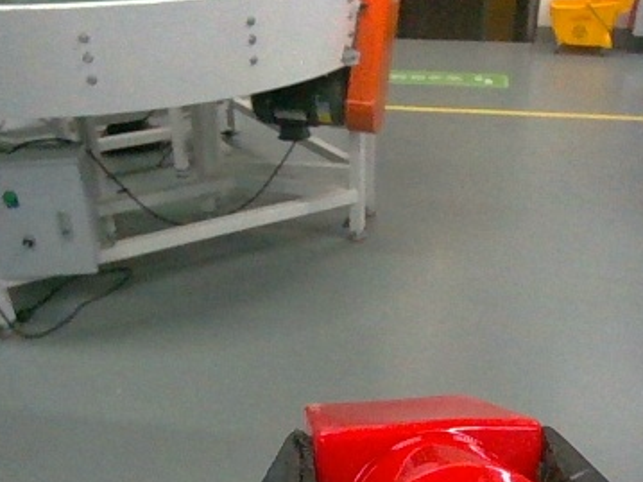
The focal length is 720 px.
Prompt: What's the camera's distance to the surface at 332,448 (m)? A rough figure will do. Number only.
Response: 0.09

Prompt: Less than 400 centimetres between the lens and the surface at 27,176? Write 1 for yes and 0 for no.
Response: 1

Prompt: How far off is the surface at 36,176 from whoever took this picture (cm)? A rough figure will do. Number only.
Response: 180

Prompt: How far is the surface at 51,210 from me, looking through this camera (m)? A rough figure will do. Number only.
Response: 1.84

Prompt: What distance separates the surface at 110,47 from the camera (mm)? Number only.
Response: 1644

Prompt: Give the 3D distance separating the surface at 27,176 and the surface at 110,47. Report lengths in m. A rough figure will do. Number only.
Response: 0.40

